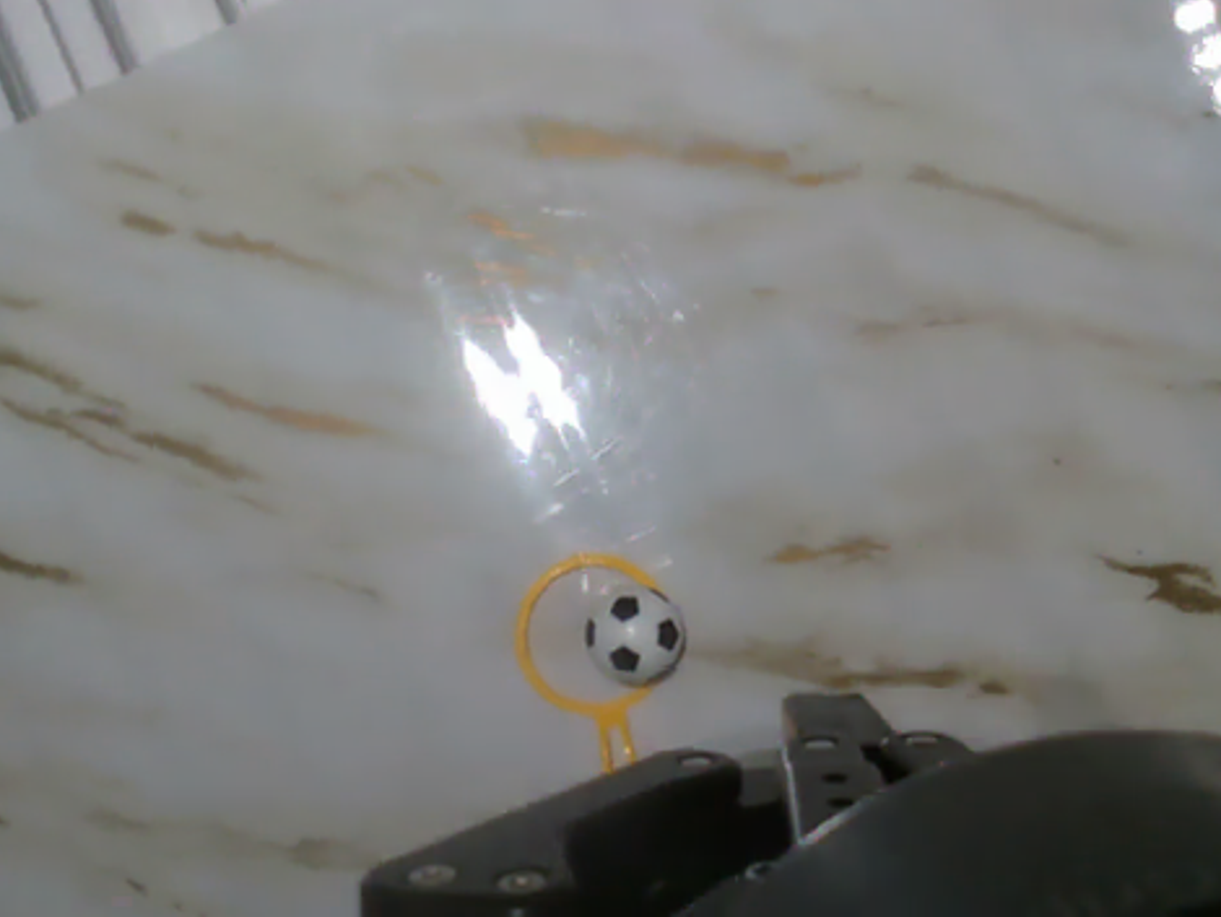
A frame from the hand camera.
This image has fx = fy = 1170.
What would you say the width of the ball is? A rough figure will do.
~33 millimetres
